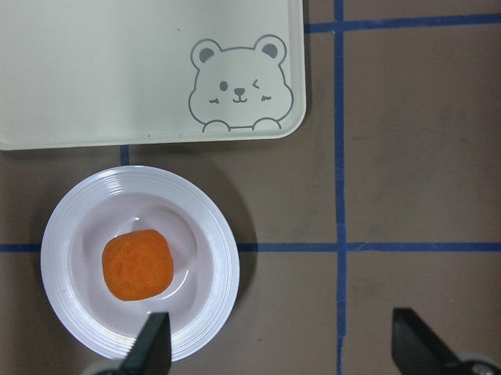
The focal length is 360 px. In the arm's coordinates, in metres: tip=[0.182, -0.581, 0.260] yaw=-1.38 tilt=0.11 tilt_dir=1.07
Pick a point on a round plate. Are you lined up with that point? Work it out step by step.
Round plate: pixel (122, 199)
Where the gripper would land: (282, 233)
Offset right in the picture ≈ -0.173 m
Offset up in the picture ≈ 0.043 m
Picture right, in the arm's axes = (cos(yaw), sin(yaw)) = (cos(-1.38), sin(-1.38)) = (0.190, -0.982)
Picture up, in the arm's axes = (-sin(yaw), cos(yaw)) = (0.982, 0.190)
Move = offset right × picture right + offset up × picture up = -0.173 × (0.190, -0.982) + 0.043 × (0.982, 0.190) = (0.009, 0.178) m
Goal = tip + move = (0.182, -0.581) + (0.009, 0.178) = (0.191, -0.403) m
Length of the move = √(0.009² + 0.178²) = 0.178 m
Lined up (within 0.02 m)? 0.178 ≥ 0.02, so no
